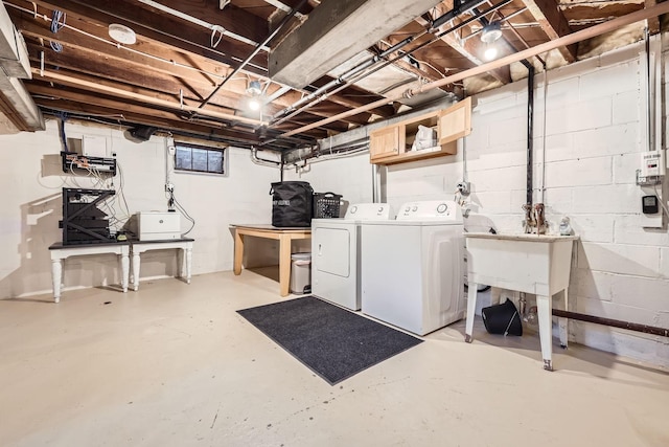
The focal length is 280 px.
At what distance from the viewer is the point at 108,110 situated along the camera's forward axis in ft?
11.1

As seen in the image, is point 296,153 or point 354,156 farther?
point 296,153

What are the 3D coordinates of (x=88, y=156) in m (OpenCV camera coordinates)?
(-3.07, -0.83, 3.44)

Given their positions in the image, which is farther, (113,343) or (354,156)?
(354,156)

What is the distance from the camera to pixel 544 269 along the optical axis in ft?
5.75

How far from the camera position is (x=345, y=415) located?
1351mm

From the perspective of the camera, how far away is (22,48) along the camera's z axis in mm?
1912

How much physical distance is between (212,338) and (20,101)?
278 centimetres

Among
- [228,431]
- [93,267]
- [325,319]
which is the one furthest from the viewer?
[93,267]

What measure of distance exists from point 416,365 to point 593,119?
2203 mm

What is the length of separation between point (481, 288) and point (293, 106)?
2.71 meters

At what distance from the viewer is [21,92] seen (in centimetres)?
244

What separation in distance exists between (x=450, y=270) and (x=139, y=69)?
3422 mm

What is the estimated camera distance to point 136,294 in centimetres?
330

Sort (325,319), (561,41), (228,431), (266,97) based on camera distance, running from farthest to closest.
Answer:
(266,97), (325,319), (561,41), (228,431)

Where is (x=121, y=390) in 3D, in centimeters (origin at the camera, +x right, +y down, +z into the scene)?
(-118, 92, 152)

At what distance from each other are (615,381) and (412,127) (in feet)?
8.58

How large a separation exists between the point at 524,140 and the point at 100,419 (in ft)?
11.1

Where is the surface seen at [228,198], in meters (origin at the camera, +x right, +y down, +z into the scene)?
(-1.83, -0.43, 4.75)

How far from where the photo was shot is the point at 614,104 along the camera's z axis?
6.42 feet

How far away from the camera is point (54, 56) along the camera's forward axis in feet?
7.38

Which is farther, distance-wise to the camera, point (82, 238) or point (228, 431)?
point (82, 238)

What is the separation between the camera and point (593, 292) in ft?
6.74
